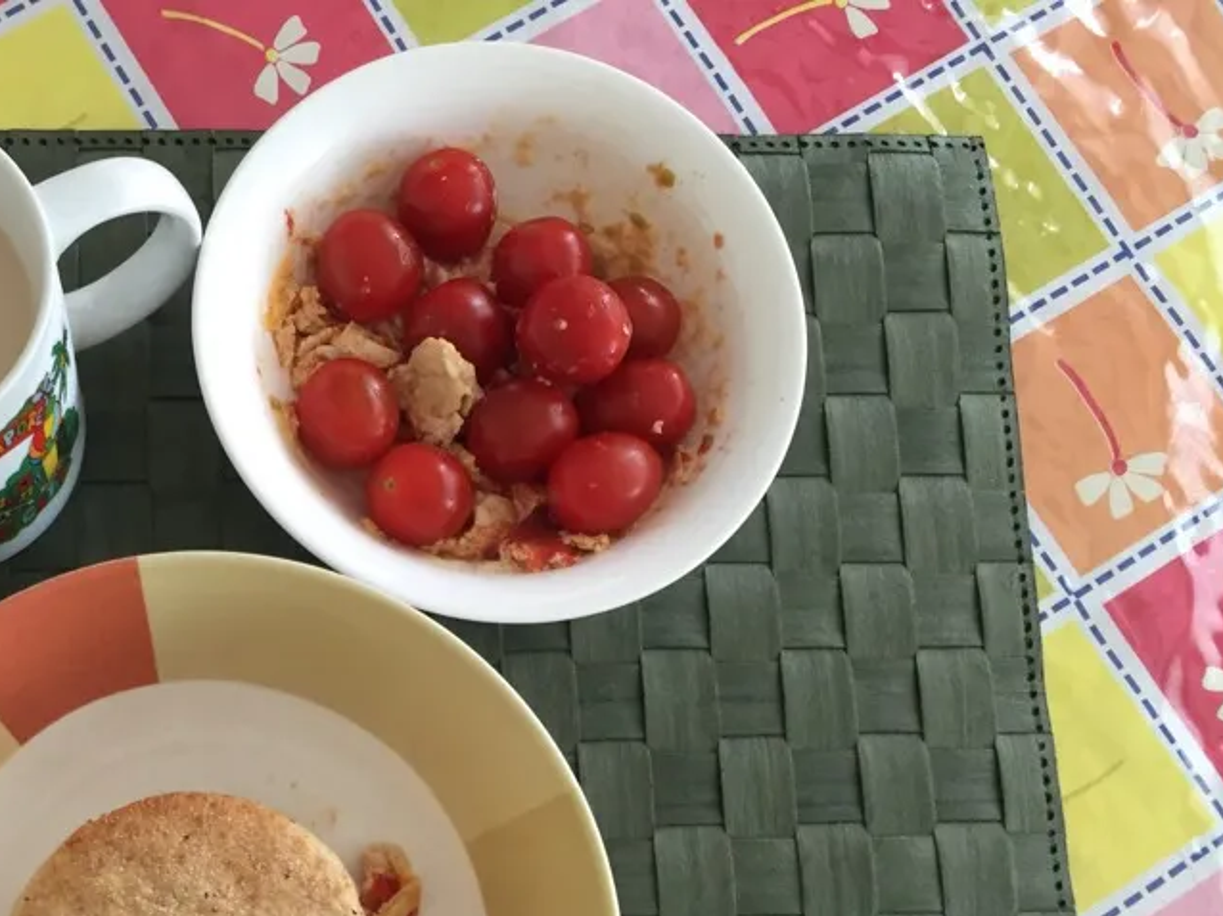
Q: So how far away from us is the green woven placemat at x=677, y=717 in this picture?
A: 56.0 cm
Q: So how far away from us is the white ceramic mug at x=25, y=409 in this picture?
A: 48.1 cm
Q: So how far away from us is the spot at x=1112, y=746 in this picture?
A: 58.0 cm
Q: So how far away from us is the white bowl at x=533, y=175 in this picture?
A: 56.1 cm
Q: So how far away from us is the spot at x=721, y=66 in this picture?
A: 60.8 cm
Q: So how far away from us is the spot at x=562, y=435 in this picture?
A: 53.9 cm
